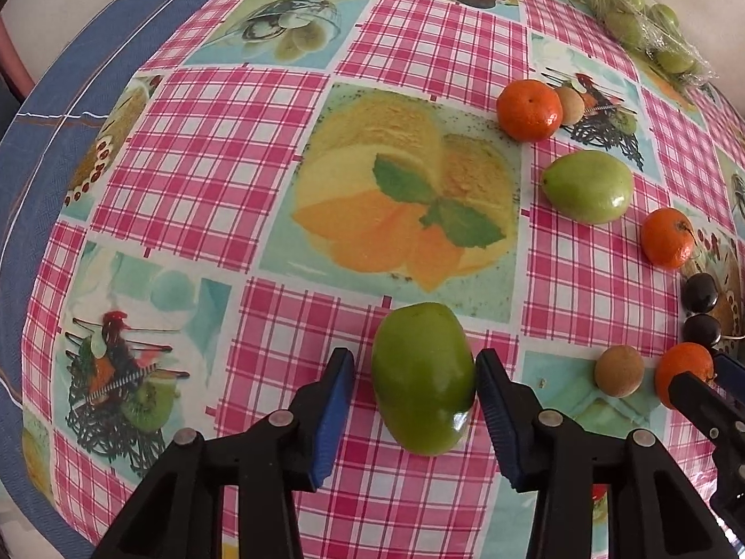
What's the actual width across the green fruit?
Options: 0.012 m | 0.007 m | 0.034 m | 0.021 m
0.034 m
